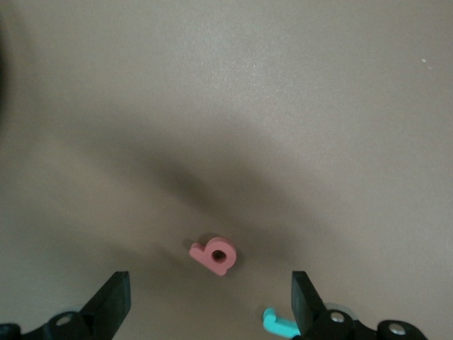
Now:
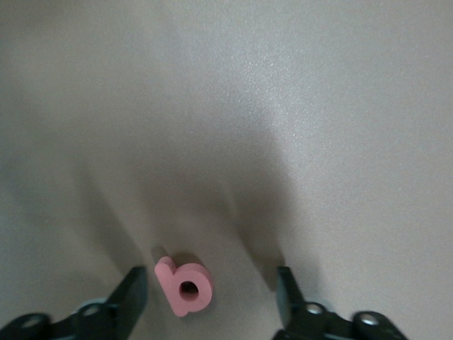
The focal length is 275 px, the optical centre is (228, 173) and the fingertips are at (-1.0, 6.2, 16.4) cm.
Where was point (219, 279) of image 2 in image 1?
[240, 241]
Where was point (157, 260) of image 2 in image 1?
[189, 247]
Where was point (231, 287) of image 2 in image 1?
[252, 246]
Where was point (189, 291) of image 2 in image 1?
[220, 257]
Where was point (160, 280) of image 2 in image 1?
[197, 259]
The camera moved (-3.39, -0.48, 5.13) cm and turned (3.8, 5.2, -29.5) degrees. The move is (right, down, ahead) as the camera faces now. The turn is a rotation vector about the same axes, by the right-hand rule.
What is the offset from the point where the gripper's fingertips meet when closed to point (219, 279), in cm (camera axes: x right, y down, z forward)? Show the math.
Same point in image 1: (240, 241)
Lens distortion: small
With the camera's turn undone = (240, 241) rotated by (-3.8, -5.2, 29.5) degrees = (175, 251)
Parallax in x = 175 − 219 = -44 px
Pixels from centre = 175 − 228 = -53 px
Depth = (focal length × move right − pixels from centre × move ahead) ÷ parallax = (275 × (-3.39) − (-53) × 5.13) ÷ (-44) = (-932.25 − (-271.89)) ÷ (-44) = -660.36 ÷ (-44) = 15.0 cm
Right of the camera = (x − centre x) × depth ÷ focal length = (219 − 228) × 15.0 ÷ 275 = -0.5 cm
Down from the camera = (y − centre y) × depth ÷ focal length = (279 − 173) × 15.0 ÷ 275 = 5.8 cm
Offset = (right, down, depth) − fingertips = (-0.5, 5.8, 15.0) − (-1.0, 6.2, 16.4) = (0.5, -0.4, -1.4) cm
Between the fingers? yes
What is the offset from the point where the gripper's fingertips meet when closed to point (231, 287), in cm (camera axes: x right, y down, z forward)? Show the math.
Same point in image 1: (252, 246)
Lens distortion: small
With the camera's turn undone = (252, 246) rotated by (-3.8, -5.2, 29.5) degrees = (184, 261)
Parallax in x = 184 − 231 = -47 px
Pixels from centre = 184 − 228 = -44 px
Depth = (focal length × move right − pixels from centre × move ahead) ÷ parallax = (275 × (-3.39) − (-44) × 5.13) ÷ (-47) = (-932.25 − (-225.72)) ÷ (-47) = -706.53 ÷ (-47) = 15.0 cm
Right of the camera = (x − centre x) × depth ÷ focal length = (231 − 228) × 15.0 ÷ 275 = 0.2 cm
Down from the camera = (y − centre y) × depth ÷ focal length = (287 − 173) × 15.0 ÷ 275 = 6.2 cm
Offset = (right, down, depth) − fingertips = (0.2, 6.2, 15.0) − (-1.0, 6.2, 16.4) = (1.2, 0.0, -1.4) cm
Between the fingers? yes
